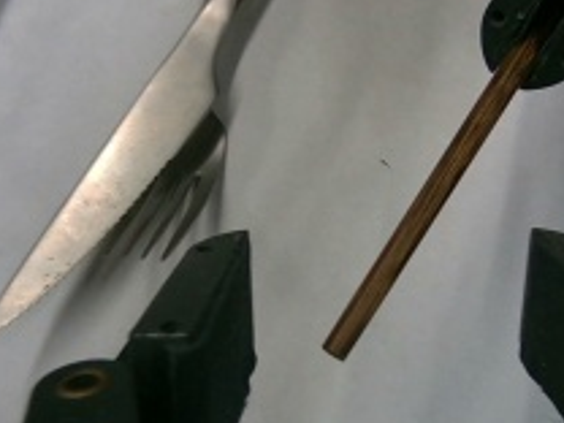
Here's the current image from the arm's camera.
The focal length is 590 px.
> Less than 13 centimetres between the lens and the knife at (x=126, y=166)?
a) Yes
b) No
b) No
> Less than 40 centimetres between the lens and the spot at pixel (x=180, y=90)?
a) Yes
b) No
a) Yes
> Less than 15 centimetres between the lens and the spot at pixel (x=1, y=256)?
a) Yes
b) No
b) No
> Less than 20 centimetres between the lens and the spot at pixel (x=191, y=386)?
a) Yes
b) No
a) Yes
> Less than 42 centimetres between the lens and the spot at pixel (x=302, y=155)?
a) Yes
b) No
a) Yes
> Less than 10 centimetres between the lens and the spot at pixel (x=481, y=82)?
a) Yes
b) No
b) No
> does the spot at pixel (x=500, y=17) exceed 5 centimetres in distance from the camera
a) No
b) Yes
b) Yes
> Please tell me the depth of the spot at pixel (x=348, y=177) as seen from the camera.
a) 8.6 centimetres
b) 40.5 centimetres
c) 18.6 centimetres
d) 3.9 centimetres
c) 18.6 centimetres
